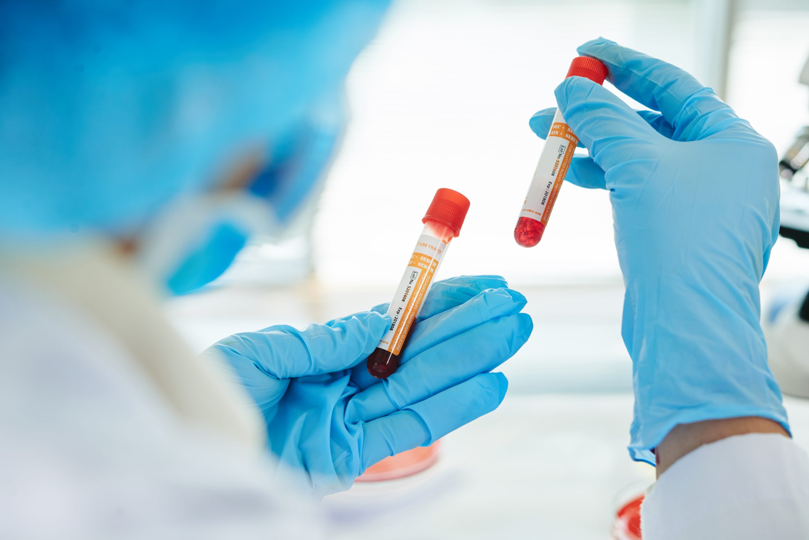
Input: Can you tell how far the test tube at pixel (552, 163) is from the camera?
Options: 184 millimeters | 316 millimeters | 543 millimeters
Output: 316 millimeters
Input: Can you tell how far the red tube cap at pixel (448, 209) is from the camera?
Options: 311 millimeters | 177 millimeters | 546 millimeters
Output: 311 millimeters
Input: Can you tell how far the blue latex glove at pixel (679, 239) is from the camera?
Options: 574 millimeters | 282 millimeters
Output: 282 millimeters
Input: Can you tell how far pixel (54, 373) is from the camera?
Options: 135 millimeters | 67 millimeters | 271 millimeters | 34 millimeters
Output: 135 millimeters
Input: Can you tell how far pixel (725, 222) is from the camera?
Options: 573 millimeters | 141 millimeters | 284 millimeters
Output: 284 millimeters
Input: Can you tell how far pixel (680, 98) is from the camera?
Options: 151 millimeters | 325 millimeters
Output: 325 millimeters
